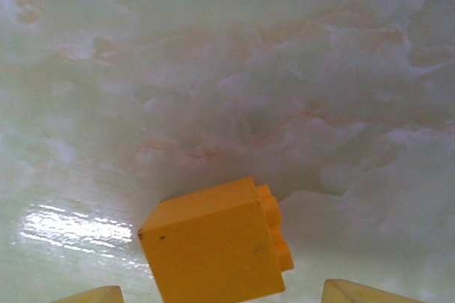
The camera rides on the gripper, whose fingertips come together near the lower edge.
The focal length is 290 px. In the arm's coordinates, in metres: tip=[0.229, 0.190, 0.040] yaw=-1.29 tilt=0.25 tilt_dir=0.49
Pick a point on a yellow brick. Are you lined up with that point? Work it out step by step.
Yellow brick: pixel (215, 253)
Going straight down, the gripper lands at: (222, 296)
Error right in the picture ≈ -0.002 m
Error up in the picture ≈ 0.016 m
Picture right, in the arm's axes = (cos(yaw), sin(yaw)) = (cos(-1.29), sin(-1.29)) = (0.277, -0.961)
Picture up, in the arm's axes = (-sin(yaw), cos(yaw)) = (0.961, 0.277)
Move = error right × picture right + error up × picture up = -0.002 × (0.277, -0.961) + 0.016 × (0.961, 0.277) = (0.015, 0.006) m
New position = tip + move = (0.229, 0.190) + (0.015, 0.006) = (0.244, 0.196) m
Distance to move = √(0.015² + 0.006²) = 0.016 m
Lined up (within 0.02 m)? 0.016 < 0.02, so yes
